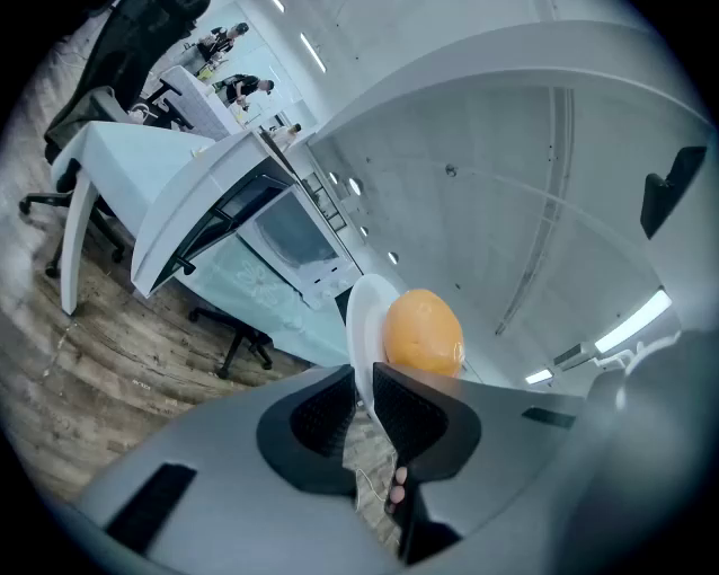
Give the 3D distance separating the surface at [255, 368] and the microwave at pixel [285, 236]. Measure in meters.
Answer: around 1.014 meters
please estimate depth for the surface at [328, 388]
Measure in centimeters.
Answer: around 7.5 centimeters
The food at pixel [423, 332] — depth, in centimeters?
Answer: around 11.9 centimeters
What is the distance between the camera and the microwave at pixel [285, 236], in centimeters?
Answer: around 53.7 centimeters
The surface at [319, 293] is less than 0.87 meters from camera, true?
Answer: yes
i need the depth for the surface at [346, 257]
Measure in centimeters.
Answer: around 63.0 centimeters
